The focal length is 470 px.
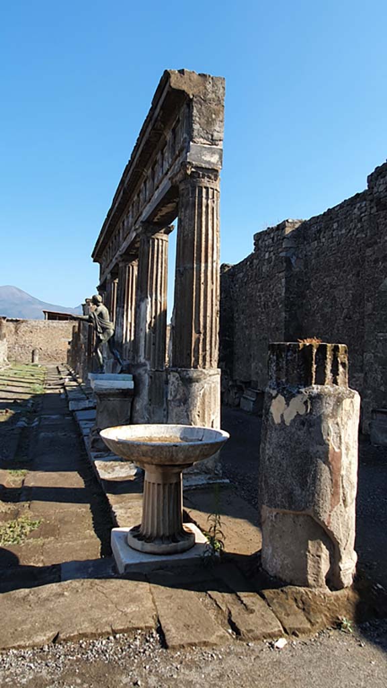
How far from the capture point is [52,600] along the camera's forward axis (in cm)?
280

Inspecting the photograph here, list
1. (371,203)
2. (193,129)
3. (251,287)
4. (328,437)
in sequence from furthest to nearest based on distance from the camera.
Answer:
(251,287)
(371,203)
(193,129)
(328,437)

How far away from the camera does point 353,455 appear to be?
2996 mm

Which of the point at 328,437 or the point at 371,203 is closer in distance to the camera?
the point at 328,437

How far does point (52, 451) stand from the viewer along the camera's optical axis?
7852 mm

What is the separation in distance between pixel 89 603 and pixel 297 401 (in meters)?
1.73

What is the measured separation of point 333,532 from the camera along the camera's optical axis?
9.56ft

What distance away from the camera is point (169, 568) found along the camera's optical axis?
3297 mm

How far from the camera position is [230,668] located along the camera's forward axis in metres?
2.29

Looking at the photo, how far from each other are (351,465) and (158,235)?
18.1 feet

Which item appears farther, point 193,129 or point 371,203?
point 371,203

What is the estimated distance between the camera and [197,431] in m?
4.16

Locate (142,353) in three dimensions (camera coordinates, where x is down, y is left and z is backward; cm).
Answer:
(14, 81, -753)

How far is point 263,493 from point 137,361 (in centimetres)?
497

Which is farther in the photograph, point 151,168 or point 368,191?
point 368,191

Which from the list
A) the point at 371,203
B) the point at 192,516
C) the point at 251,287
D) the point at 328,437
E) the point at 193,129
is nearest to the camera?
the point at 328,437

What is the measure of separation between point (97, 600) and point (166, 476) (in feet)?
3.17

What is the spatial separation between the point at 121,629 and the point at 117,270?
10.1 meters

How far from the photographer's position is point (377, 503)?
17.8 ft

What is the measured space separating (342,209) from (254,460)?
6.06m

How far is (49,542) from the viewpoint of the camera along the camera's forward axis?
13.9 ft

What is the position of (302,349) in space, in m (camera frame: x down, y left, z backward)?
(0.03, -0.71, -3.07)

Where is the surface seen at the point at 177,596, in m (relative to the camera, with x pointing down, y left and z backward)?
(1.55, 0.10, -2.90)
